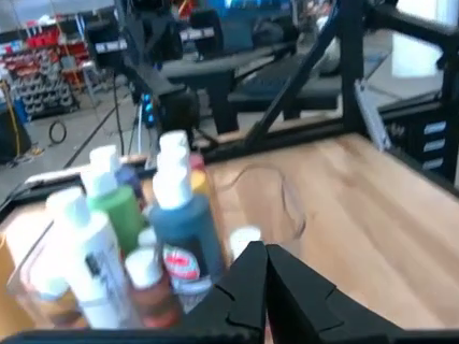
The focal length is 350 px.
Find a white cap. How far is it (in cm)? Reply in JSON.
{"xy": [142, 263], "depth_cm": 28.2}
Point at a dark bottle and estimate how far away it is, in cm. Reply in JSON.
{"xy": [155, 300], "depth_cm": 29.3}
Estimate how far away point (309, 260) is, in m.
0.403
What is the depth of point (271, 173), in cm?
62.7
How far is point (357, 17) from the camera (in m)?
0.615
